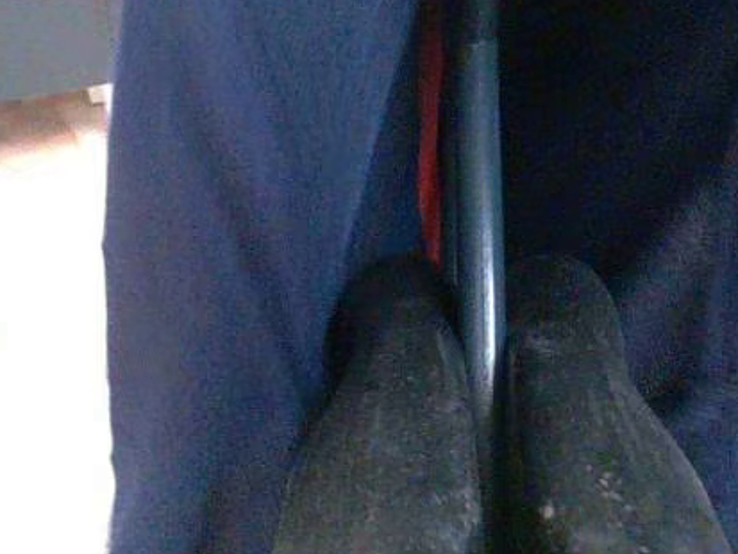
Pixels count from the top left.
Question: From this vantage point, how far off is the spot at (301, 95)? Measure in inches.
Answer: ~3 in.

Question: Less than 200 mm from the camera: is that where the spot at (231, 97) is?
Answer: Yep.

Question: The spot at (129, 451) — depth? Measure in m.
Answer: ~0.08 m.

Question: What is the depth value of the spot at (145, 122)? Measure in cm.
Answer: ~7 cm.

